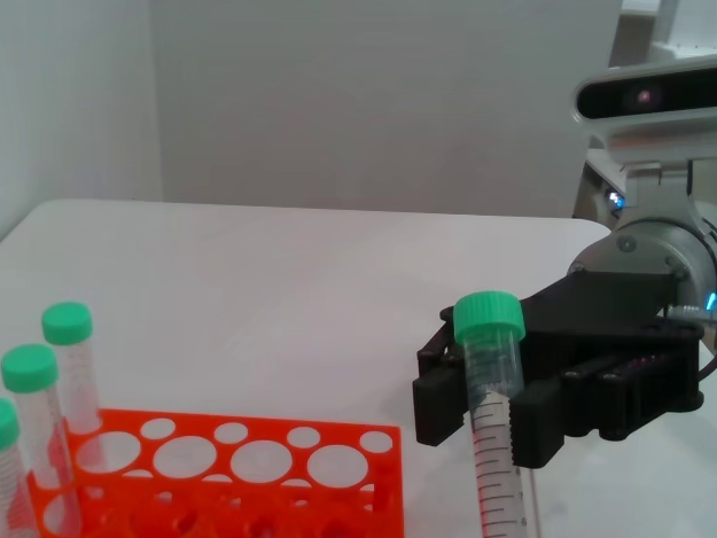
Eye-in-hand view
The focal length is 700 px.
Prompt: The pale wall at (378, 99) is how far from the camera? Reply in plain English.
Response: About 111 cm from the camera.

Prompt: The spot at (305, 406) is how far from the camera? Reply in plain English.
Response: About 49 cm from the camera.

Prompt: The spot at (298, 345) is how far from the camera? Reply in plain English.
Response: About 56 cm from the camera.

